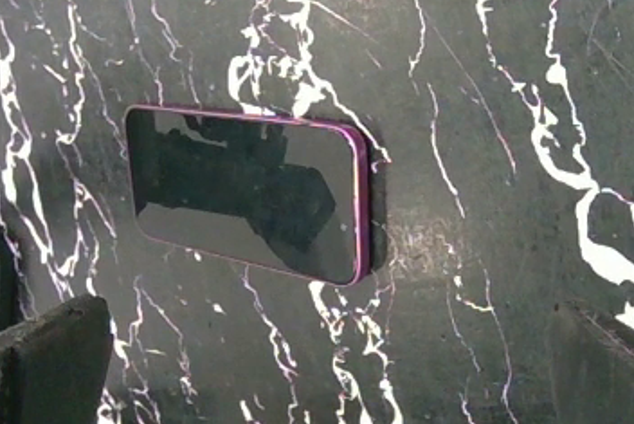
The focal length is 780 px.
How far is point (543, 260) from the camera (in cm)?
29.5
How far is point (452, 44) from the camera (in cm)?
29.1
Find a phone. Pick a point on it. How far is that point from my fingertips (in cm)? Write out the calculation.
Where the fingertips would meet: at (323, 315), depth ≈ 14.9 cm
Phone: at (249, 186), depth ≈ 36.1 cm
Ahead = object depth − fingertip depth = 36.1 − 14.9 = 21.2 cm
Right of the fingertips ≈ -4.6 cm
Down from the fingertips ≈ -3.4 cm
Total distance = √(ahead² + right² + down²) = √(21.2² + (-4.6)² + (-3.4)²) = 22.0 cm
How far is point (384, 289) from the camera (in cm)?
34.3
